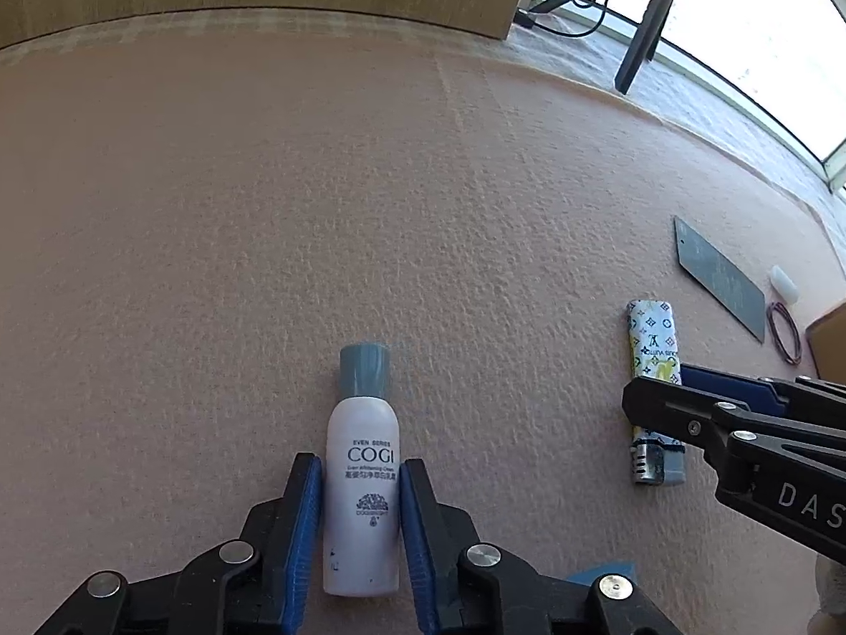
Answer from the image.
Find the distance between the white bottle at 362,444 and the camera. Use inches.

The white bottle at 362,444 sits about 4.6 in away.

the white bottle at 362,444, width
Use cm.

Roughly 1.9 cm.

